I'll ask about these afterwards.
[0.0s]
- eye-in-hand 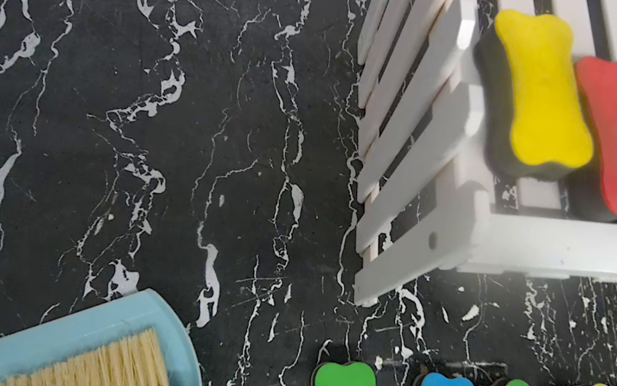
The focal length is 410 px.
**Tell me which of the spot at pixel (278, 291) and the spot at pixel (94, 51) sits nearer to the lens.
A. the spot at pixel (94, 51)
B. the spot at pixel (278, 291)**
B.

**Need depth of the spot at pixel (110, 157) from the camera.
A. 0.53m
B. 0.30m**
B.

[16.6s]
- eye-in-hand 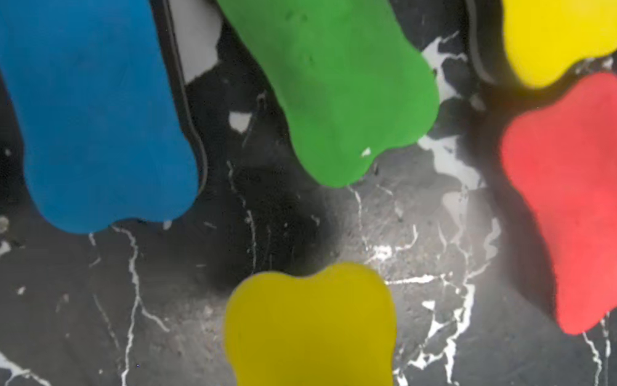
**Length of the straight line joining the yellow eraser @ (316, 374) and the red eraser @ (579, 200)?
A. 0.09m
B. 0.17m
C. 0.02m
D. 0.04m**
A.

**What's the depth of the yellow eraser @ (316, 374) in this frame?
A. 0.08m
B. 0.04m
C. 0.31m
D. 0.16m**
A.

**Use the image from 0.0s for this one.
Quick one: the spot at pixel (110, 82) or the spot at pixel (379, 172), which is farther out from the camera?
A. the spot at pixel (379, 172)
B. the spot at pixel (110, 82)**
B.

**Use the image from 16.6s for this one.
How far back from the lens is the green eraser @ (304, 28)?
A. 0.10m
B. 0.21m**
A.

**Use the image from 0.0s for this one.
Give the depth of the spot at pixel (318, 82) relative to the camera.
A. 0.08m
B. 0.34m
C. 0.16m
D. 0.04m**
B.

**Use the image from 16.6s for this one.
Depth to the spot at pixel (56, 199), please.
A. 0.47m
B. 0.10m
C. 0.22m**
B.

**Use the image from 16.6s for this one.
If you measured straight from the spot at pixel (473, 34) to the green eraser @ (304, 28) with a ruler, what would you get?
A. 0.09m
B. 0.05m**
B.

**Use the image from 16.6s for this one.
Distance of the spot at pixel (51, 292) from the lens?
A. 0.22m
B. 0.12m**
B.

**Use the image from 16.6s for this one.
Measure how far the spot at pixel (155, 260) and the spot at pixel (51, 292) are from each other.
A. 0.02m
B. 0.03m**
B.

